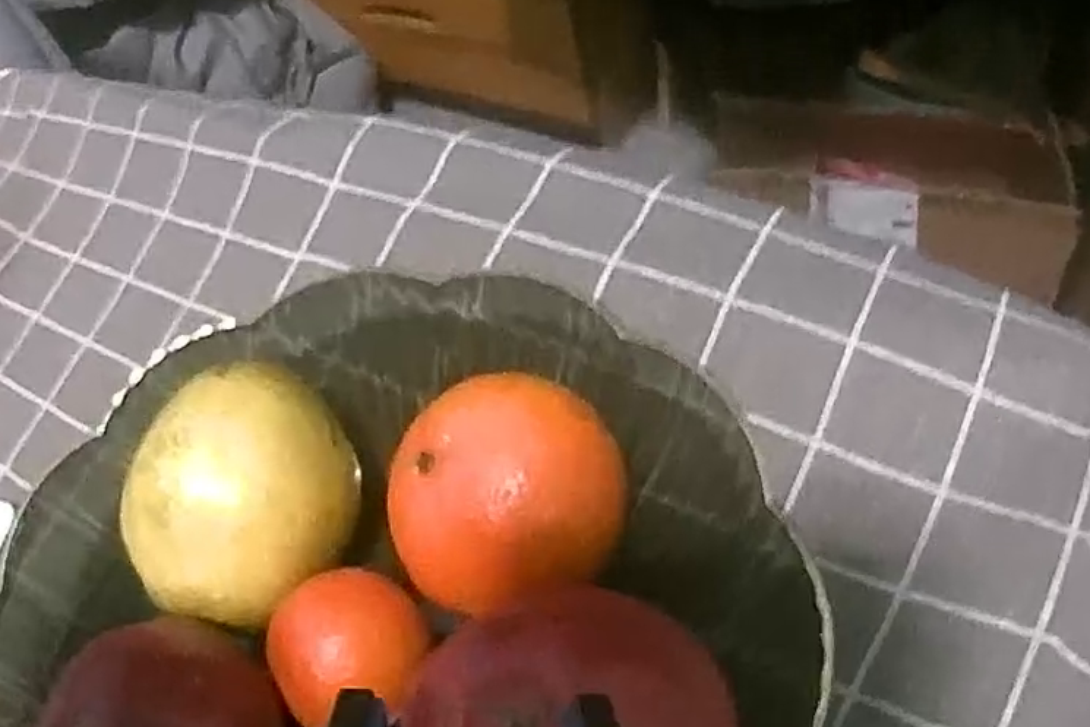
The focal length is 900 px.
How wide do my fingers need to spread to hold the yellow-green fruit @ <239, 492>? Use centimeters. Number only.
7.2
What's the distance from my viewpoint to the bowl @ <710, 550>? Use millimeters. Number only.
228
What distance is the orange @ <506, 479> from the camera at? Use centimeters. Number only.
21.7
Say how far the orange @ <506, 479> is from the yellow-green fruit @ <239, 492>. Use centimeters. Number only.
7.3
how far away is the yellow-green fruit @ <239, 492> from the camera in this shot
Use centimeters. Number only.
23.6
